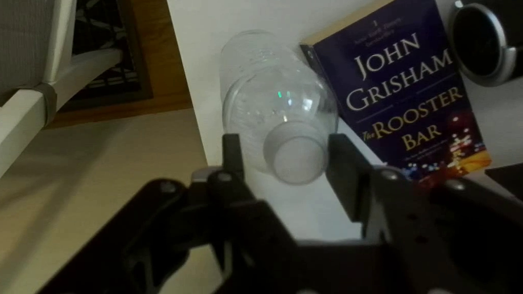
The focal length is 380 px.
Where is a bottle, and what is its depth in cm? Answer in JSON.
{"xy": [276, 96], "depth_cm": 19.1}
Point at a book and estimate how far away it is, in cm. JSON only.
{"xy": [379, 55], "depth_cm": 32.0}
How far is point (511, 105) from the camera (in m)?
0.366
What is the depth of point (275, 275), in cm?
7.5
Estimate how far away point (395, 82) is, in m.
0.327
